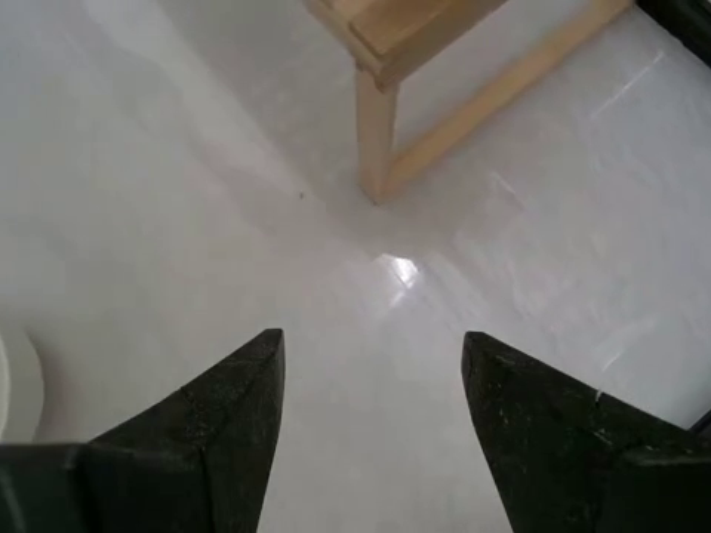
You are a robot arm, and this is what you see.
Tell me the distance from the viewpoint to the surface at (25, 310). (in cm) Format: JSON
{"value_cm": 33.2}

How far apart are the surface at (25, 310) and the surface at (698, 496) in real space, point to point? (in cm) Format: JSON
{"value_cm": 39.3}

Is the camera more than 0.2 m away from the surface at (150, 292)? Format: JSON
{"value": true}

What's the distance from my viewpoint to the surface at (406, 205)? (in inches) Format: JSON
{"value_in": 13.1}

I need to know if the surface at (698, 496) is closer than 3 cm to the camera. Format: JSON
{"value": false}

